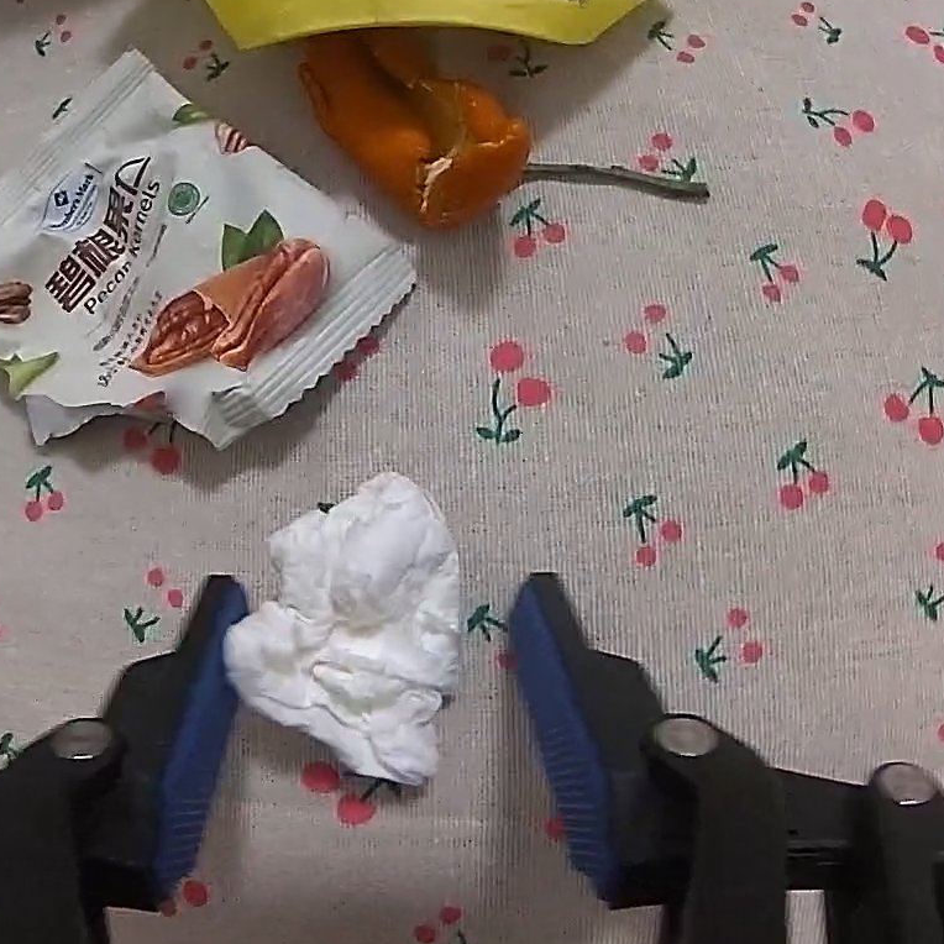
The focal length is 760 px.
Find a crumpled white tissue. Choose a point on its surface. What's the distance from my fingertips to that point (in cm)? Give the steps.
Where the fingertips would meet: pixel (390, 612), depth ≈ 12.9 cm
Crumpled white tissue: pixel (356, 646), depth ≈ 11.0 cm
Forward = object depth - fingertip depth = 11.0 - 12.9 = -1.9 cm
Right of the fingertips ≈ -0.5 cm
Down from the fingertips ≈ 0.0 cm
Distance = sqrt(forward^2 + right^2 + down^2) = sqrt((-1.9)^2 + (-0.5)^2 + 0.0^2) = 2.0 cm
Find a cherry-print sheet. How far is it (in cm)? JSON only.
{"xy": [875, 461], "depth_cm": 11.9}
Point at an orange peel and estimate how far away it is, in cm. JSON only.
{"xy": [418, 127], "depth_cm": 13.7}
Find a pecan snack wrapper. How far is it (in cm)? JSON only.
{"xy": [158, 276], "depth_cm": 15.0}
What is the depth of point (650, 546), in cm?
12.4
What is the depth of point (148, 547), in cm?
14.1
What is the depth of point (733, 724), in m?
0.113
